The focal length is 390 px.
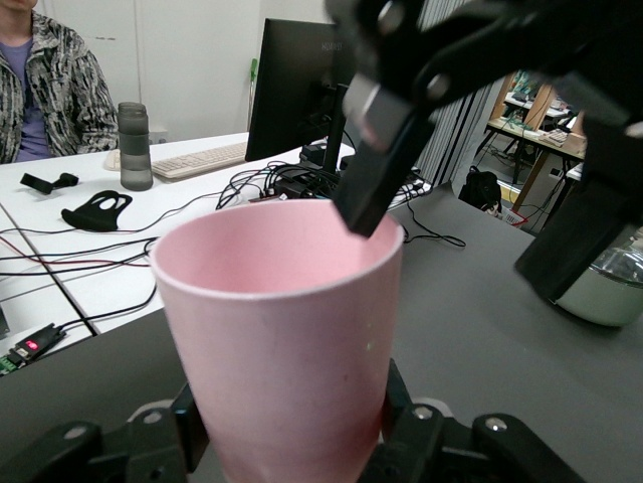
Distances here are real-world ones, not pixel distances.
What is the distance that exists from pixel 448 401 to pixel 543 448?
0.607m

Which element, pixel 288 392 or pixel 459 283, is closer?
pixel 288 392

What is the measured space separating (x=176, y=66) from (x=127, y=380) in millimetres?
2133

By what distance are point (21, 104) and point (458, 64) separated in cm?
163.0

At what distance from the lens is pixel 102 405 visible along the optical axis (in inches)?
20.91

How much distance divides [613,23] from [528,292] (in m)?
0.982

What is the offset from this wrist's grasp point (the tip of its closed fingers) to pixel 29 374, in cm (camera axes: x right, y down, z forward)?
(-40.8, 12.0, 38.2)

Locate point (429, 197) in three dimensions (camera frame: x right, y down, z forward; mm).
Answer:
(359, -165, 1335)

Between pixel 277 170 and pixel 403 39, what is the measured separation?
3.637ft

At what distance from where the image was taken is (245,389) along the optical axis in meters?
0.097

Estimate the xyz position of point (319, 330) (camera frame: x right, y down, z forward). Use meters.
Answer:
(-0.001, 0.019, 0.087)

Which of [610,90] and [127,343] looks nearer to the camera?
[610,90]

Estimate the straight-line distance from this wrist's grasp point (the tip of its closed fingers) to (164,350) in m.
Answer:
0.532

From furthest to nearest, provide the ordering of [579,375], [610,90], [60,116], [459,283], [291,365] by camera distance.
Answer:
[60,116] > [459,283] > [579,375] > [610,90] > [291,365]

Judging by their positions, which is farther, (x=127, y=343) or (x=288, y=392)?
(x=127, y=343)

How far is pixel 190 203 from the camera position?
1.020 metres

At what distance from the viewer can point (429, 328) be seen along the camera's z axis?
30.99 inches

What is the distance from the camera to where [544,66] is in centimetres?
10.4

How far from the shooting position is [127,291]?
0.717 m

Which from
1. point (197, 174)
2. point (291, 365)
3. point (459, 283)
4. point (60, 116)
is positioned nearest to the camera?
point (291, 365)

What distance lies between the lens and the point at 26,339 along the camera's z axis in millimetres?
576

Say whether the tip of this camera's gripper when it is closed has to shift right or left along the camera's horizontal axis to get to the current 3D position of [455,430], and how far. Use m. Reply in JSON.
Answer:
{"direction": "right", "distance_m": 0.048}

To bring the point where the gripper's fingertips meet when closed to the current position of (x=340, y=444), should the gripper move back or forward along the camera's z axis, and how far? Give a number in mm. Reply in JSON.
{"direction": "back", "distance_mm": 54}

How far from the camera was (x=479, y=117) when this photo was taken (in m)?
1.343

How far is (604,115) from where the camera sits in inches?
4.69

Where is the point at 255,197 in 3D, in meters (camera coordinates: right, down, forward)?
(-0.195, -0.135, 1.100)

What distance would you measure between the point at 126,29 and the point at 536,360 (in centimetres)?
227.5
